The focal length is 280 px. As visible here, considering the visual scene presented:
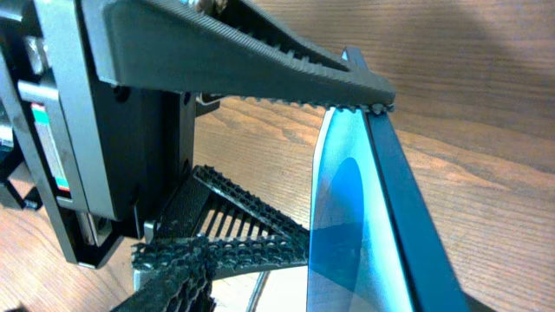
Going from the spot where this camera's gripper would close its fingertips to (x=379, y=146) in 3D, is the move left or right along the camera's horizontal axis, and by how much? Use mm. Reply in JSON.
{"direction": "right", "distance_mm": 24}

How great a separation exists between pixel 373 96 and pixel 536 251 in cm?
22.7

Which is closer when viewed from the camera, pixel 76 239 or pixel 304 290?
pixel 76 239

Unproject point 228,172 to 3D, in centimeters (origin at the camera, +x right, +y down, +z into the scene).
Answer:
(-5.6, 2.1, 34.0)

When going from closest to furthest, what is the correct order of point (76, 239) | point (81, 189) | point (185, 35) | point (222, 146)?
point (185, 35)
point (81, 189)
point (76, 239)
point (222, 146)

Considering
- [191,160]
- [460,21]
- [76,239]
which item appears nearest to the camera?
[76,239]

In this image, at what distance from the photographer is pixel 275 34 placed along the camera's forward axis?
0.089 m

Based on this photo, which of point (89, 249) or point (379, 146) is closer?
point (379, 146)

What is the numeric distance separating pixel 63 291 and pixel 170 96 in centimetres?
50.2

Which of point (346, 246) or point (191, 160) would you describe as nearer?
point (346, 246)

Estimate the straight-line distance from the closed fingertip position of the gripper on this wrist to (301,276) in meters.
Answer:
0.206

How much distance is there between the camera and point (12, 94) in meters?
0.062

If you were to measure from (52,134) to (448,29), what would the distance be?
0.309 metres

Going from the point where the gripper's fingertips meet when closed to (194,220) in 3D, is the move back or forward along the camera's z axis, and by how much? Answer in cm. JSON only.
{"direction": "forward", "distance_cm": 3.3}

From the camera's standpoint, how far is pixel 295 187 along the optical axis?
0.298m

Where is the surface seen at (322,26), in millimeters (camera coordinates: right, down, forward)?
(54, -146, 318)

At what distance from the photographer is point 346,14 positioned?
1.011ft

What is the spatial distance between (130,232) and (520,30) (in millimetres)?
323

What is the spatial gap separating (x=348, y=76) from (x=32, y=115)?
0.079 m

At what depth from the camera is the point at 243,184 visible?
32.8cm

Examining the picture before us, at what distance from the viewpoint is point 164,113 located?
11.2cm

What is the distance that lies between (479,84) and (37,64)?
0.964 ft

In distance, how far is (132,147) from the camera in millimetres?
84

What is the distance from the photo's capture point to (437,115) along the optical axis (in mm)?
250

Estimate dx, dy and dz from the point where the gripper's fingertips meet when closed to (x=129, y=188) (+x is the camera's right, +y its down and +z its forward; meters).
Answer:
(-0.046, -0.024, -0.005)

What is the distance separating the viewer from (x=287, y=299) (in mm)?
281

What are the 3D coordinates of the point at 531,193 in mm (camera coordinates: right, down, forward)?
(195, 30, 212)
